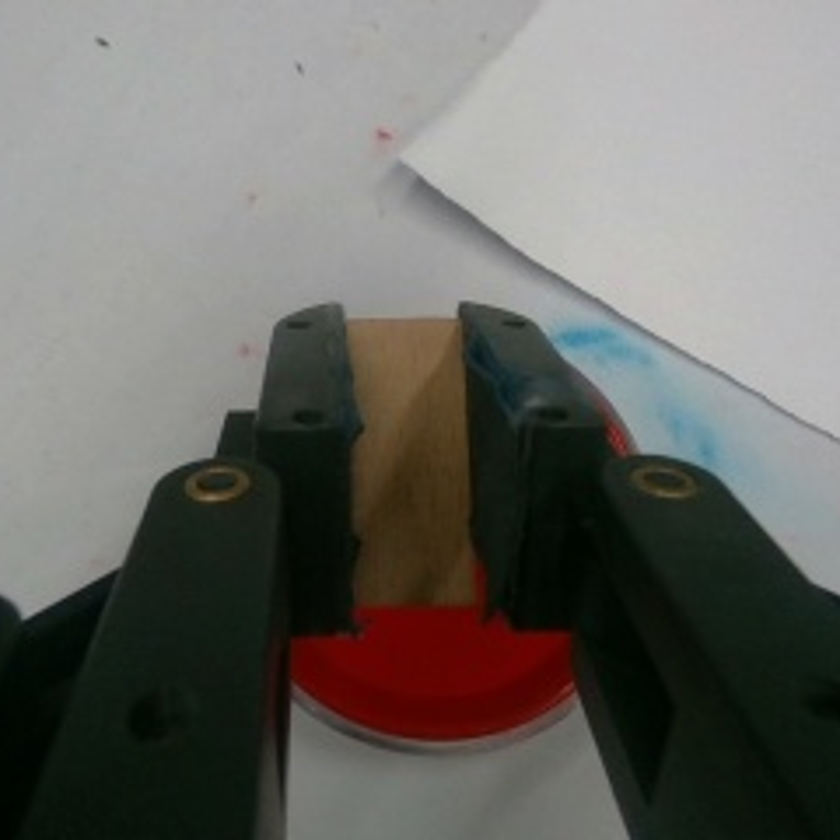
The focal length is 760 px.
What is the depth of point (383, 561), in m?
0.10
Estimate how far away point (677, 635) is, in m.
0.06
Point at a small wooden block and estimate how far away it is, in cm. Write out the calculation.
Position in the image: (407, 460)
Opposite edges: (404, 322), (416, 602)
Size in pixels = √((416 - 404)² + (602 - 322)²) = 280 px
Actual size ≈ 3.7 cm
Distance from the camera = focal length × actual size / size in pixels = 760 × 3.7 / 280 = 10.0 cm
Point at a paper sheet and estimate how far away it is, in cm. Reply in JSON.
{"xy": [796, 173], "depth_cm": 16.5}
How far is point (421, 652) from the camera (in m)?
0.13
